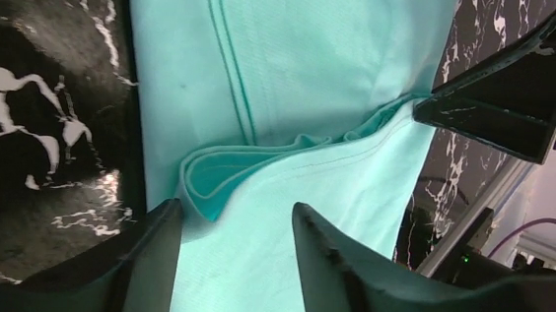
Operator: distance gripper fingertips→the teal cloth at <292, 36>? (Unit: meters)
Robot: The teal cloth at <292, 36> sits 0.086 meters from the gripper's fingertips.
